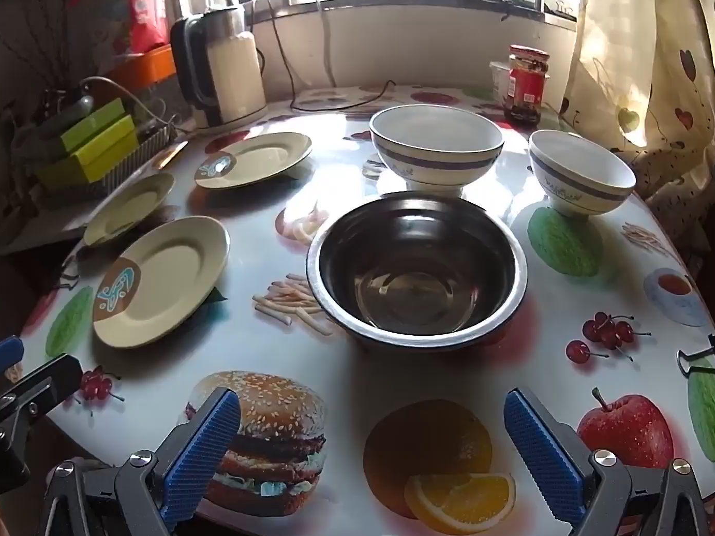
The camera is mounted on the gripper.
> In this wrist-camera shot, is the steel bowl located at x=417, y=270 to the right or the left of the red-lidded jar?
left
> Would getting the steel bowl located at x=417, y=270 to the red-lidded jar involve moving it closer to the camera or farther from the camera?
farther
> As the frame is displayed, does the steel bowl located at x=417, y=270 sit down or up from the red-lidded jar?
down
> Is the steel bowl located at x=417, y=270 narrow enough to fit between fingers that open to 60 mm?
no
